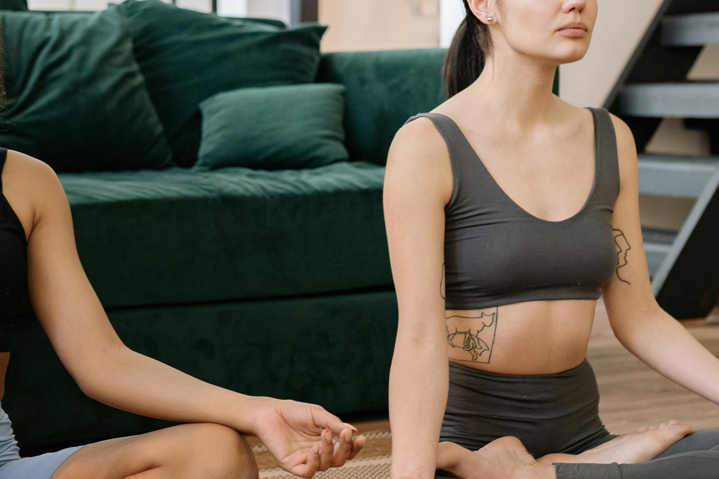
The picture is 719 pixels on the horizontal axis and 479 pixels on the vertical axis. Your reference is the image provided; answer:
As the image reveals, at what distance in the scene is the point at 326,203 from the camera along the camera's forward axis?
2.64 metres

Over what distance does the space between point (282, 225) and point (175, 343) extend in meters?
0.32

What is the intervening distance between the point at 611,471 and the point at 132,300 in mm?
1001

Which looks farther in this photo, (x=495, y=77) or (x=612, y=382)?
(x=612, y=382)

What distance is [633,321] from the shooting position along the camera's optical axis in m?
1.95

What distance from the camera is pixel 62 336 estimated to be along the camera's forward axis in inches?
63.0

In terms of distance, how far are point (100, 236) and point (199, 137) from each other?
32.4 inches

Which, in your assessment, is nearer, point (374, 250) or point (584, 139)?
point (584, 139)

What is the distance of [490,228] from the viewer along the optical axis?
5.95 feet

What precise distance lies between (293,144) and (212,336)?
643 mm

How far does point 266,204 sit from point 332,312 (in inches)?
10.5

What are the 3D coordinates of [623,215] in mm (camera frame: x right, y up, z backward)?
(387, 37, -1944)

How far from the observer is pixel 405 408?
1.63 m

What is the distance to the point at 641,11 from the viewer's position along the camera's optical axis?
4.74 metres

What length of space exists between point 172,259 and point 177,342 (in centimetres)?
16

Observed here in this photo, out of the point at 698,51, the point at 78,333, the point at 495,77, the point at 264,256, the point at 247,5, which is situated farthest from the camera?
the point at 247,5

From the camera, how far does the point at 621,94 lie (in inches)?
185

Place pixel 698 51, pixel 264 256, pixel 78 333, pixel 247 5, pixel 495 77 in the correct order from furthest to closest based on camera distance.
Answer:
pixel 247 5
pixel 698 51
pixel 264 256
pixel 495 77
pixel 78 333

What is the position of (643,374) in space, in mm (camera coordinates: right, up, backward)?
(677, -322, -3174)

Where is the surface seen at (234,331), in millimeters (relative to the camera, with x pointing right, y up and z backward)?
(-247, -181, -2543)

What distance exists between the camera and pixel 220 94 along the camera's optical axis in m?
3.16

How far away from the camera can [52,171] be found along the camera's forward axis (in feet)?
5.71

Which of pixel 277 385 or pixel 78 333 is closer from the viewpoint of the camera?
pixel 78 333
